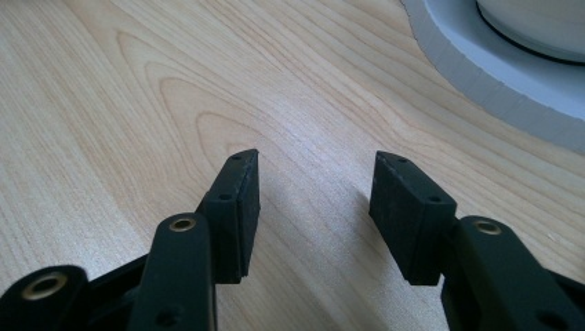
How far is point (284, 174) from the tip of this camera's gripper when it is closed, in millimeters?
12

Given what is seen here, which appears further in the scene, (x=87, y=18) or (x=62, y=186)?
(x=87, y=18)

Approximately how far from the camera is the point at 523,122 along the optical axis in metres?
0.124

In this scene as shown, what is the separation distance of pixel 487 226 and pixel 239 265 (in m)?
0.057

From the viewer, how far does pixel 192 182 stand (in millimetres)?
114

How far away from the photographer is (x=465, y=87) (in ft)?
0.442

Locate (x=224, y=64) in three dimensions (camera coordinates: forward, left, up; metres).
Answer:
(0.146, 0.033, 0.049)

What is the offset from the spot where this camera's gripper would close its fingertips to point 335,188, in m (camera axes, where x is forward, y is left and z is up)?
(0.001, -0.008, -0.002)

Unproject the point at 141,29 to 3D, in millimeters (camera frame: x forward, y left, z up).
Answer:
(159, 80, 72)

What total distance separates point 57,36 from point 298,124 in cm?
13.8

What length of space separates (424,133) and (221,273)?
9.9 centimetres

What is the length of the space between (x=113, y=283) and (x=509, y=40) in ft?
0.574

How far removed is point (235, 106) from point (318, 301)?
3.36 inches

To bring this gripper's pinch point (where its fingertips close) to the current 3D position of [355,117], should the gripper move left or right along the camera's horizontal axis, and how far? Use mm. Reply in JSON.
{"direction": "right", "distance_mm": 19}

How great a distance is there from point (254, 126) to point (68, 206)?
75 mm

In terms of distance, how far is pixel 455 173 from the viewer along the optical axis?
0.383 feet

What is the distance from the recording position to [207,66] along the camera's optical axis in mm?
145

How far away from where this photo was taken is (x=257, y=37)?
15.6cm

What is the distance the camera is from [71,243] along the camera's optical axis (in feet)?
0.335

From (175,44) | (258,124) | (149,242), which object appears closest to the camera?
(149,242)

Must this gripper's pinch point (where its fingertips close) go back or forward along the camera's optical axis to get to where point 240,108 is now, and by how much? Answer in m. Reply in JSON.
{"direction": "forward", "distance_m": 0.020}

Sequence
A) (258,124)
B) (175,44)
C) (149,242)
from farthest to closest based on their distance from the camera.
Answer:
(175,44), (258,124), (149,242)

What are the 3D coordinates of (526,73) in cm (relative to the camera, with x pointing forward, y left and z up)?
(12.6, -9.9, 3.9)

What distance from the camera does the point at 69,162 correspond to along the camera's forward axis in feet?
0.388

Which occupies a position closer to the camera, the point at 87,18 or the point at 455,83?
the point at 455,83

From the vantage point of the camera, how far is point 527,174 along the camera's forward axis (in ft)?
0.383

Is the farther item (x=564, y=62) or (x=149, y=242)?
(x=564, y=62)
